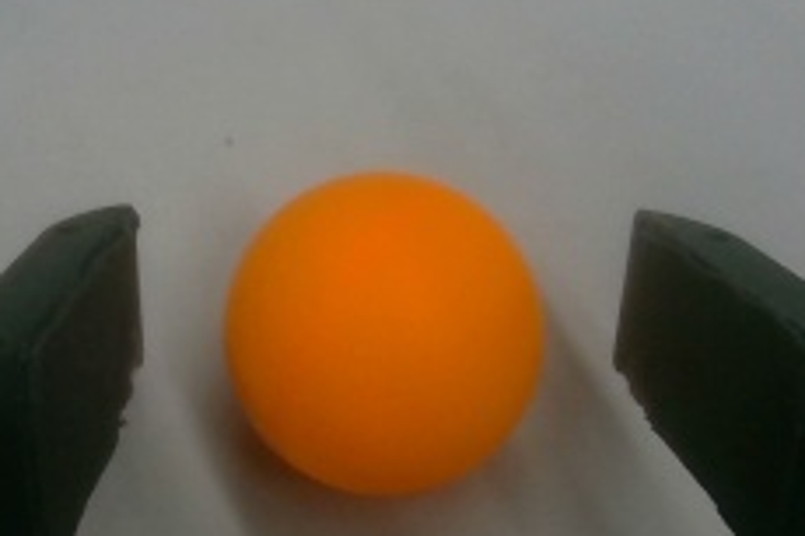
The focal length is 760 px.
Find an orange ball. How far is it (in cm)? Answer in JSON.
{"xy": [397, 341], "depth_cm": 8.4}
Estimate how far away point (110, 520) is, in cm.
11.1
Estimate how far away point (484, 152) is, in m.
0.137
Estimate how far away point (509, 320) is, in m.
0.087
